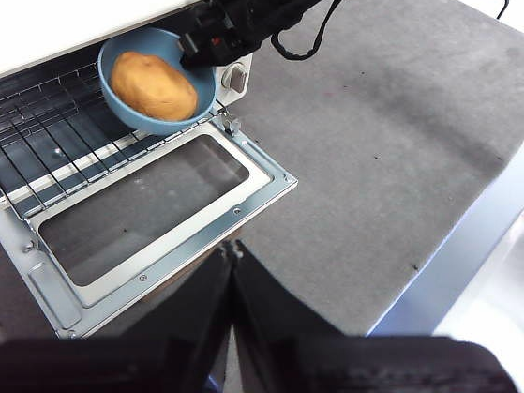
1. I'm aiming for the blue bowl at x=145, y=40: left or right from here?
left
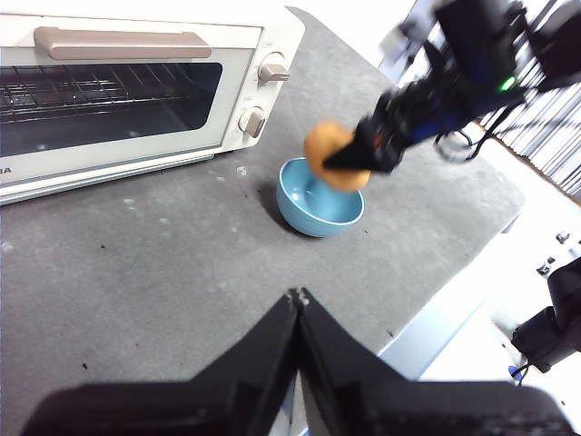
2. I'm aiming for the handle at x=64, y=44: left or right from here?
left
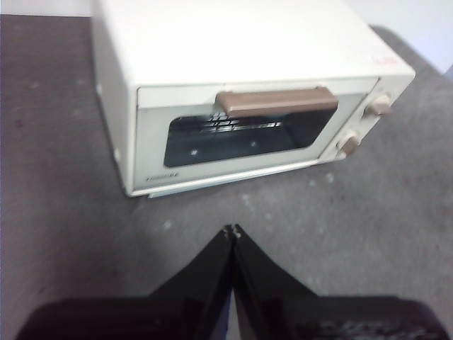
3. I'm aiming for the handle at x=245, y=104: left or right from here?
right
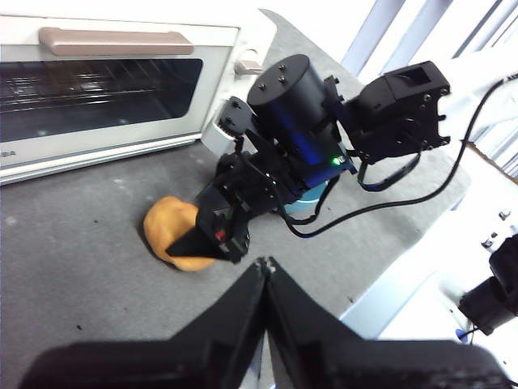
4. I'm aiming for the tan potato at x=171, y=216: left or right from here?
left
